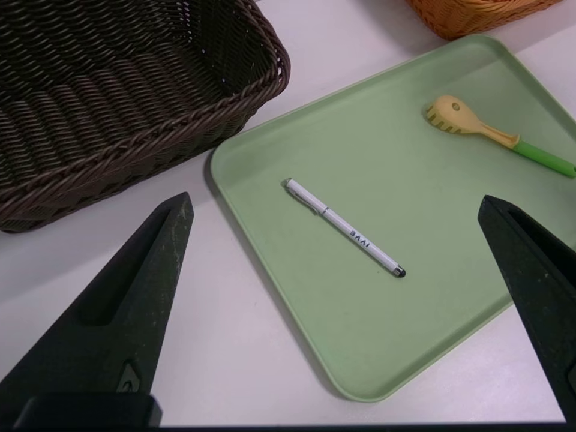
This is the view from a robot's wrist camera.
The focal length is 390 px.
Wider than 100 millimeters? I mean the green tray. Yep
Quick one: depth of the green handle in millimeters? 408
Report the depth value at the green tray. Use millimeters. 368
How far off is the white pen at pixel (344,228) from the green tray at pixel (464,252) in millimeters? 118
